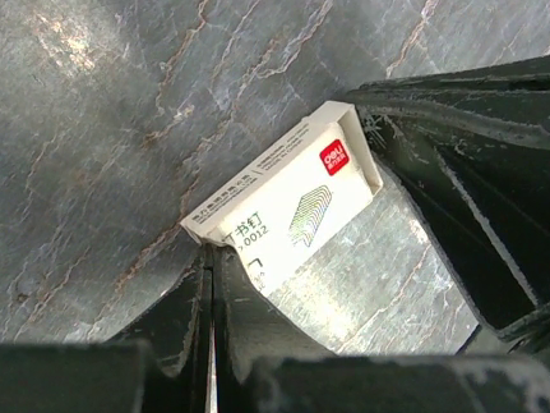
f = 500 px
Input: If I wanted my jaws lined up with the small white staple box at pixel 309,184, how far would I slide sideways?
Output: right by 28 mm
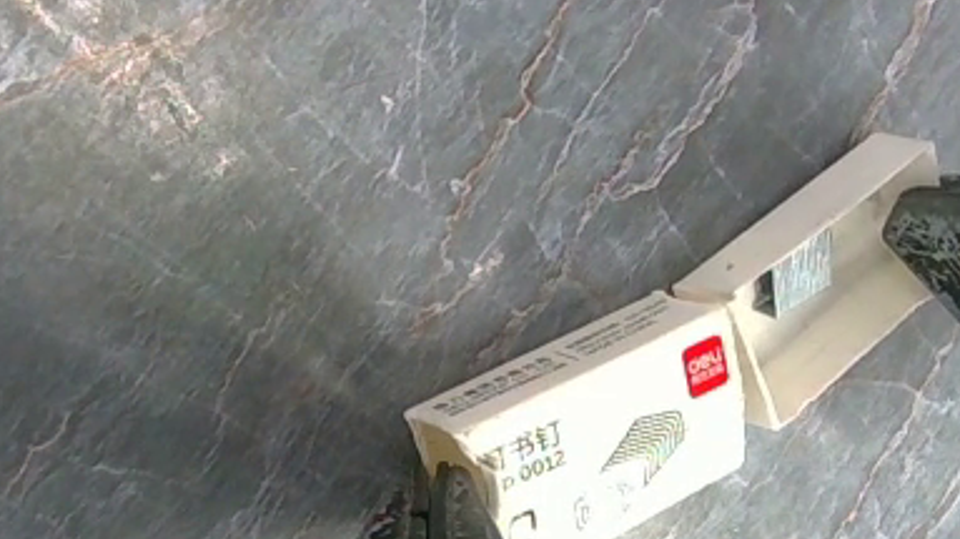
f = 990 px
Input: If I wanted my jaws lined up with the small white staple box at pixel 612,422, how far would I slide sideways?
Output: right by 28 mm
